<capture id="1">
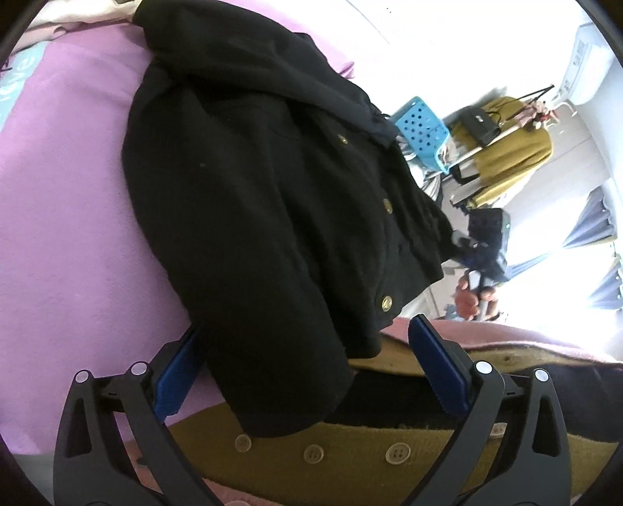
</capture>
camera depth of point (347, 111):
25.4 cm
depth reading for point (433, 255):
28.4 cm
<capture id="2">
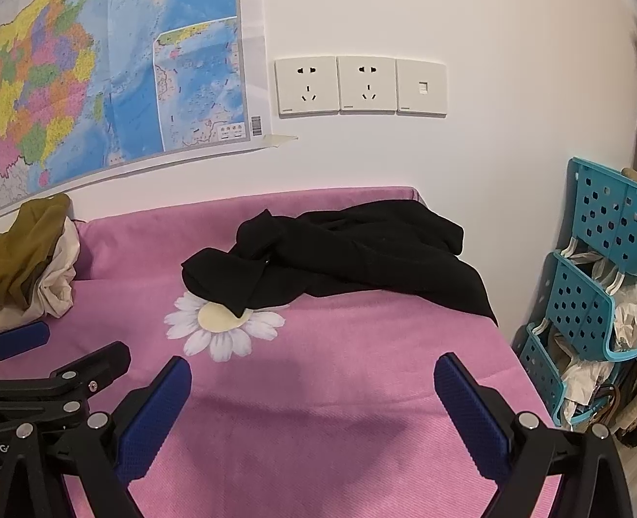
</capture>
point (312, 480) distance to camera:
16.0 cm
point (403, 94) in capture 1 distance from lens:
70.2 cm
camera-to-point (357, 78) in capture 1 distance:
57.6 cm
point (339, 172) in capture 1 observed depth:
19.2 cm
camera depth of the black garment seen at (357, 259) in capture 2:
33.0 cm
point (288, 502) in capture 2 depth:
14.6 cm
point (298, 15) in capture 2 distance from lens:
34.2 cm
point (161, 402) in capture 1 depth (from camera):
5.4 cm
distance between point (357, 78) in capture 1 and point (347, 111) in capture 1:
48.8 cm
